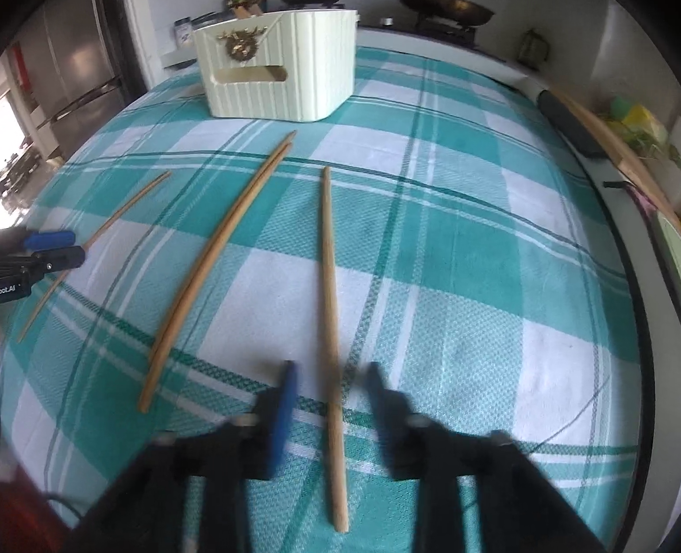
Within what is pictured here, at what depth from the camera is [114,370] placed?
0.378 feet

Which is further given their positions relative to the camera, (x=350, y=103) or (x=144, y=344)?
(x=350, y=103)

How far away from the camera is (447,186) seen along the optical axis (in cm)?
20.3

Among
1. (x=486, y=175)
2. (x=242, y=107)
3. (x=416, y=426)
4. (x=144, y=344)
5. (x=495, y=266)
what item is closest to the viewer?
(x=416, y=426)

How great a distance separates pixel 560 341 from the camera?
13.5 cm

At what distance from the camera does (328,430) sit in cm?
11.2

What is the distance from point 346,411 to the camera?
117mm

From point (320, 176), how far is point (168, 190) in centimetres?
13.5

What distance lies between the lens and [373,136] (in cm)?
23.9

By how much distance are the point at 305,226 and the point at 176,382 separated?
123 millimetres

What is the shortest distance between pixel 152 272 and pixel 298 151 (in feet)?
0.51

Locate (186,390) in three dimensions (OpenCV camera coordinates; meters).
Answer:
(-0.080, 0.058, 0.116)

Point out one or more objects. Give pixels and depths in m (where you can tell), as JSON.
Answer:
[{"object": "fridge", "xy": [70, 74]}, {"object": "chopstick", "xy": [329, 300], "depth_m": 0.146}]

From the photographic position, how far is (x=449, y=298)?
14.9 cm

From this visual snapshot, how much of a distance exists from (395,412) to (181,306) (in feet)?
0.42

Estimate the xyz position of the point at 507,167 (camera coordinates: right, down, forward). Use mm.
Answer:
(177, -119, 232)

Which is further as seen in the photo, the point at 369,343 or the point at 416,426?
the point at 369,343

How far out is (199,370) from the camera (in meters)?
0.12
